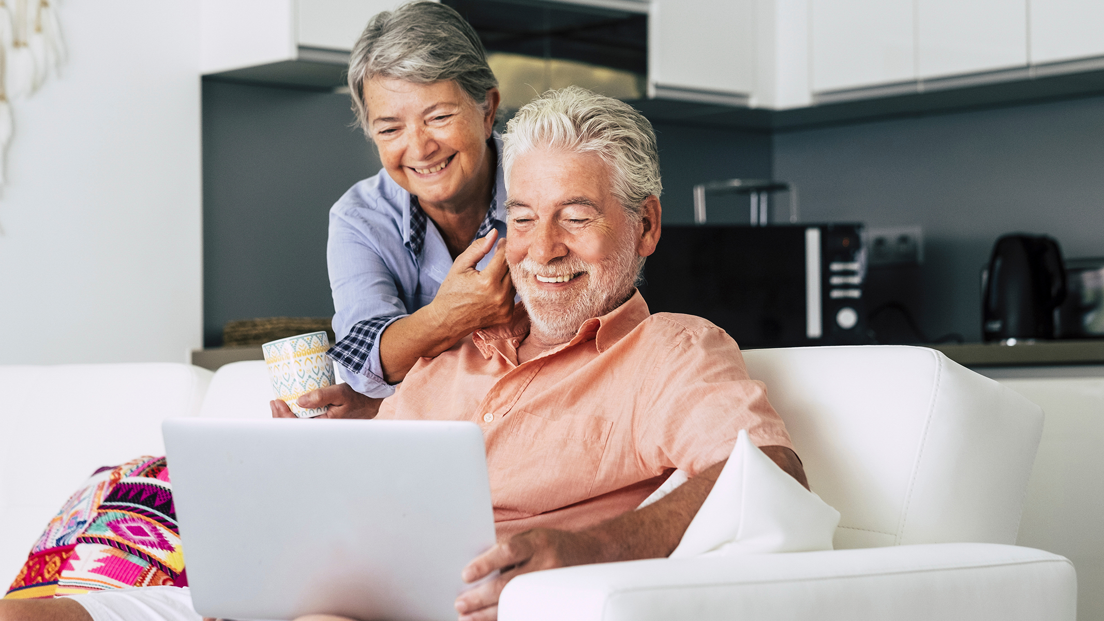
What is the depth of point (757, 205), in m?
4.094
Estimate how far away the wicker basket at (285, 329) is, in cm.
305.5
